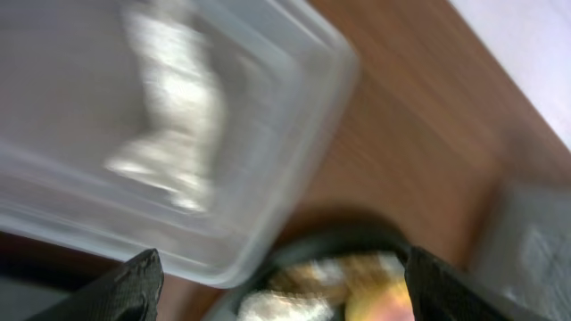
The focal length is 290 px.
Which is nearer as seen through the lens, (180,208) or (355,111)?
(180,208)

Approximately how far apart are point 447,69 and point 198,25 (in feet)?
1.025

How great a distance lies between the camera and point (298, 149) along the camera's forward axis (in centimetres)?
30.7

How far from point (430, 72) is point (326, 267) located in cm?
27.3

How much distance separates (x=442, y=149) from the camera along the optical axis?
390mm

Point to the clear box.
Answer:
[268, 134]

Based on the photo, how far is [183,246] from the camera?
0.898 feet

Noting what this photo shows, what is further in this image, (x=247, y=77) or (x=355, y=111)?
(x=355, y=111)

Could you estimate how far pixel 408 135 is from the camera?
36.4 cm

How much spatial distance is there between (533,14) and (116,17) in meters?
0.434

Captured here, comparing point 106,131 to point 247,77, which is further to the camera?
point 247,77

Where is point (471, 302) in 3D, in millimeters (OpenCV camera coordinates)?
(41, 31, 63)

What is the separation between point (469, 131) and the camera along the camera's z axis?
15.99 inches

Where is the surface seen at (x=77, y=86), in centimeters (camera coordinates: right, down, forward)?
(-16.4, -5.8, 22.5)

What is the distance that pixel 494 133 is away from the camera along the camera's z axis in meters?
0.427

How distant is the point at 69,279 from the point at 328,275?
247mm

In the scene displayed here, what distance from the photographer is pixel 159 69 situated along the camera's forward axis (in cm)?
24.5

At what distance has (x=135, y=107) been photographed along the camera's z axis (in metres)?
0.242
